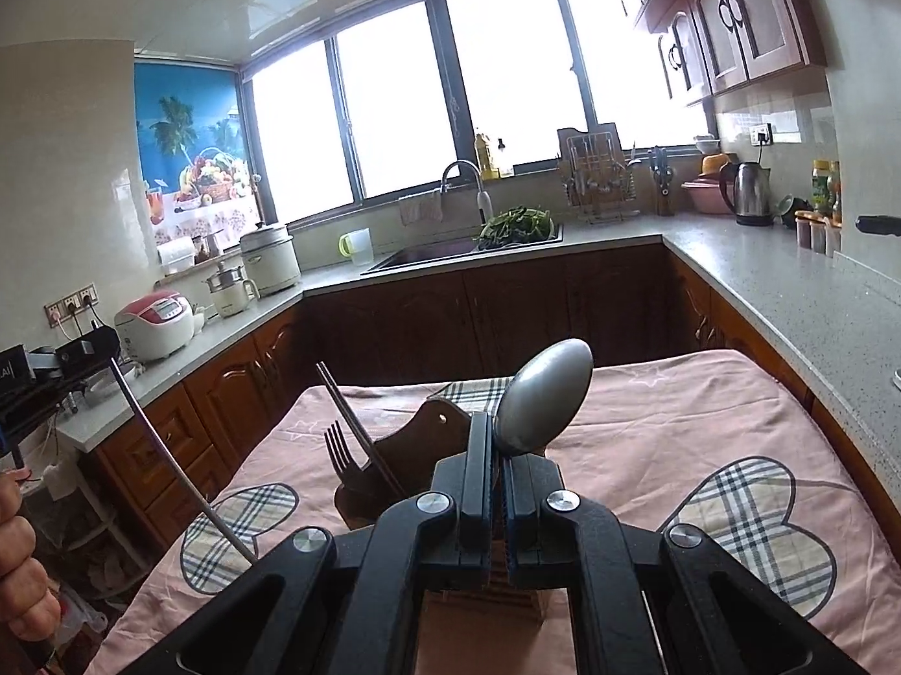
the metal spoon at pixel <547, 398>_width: 1.9cm.
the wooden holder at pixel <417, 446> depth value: 29.5cm.
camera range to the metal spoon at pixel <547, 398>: 9.6cm.
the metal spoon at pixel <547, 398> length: 3.6cm.
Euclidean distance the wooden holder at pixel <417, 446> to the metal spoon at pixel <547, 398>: 22.5cm.
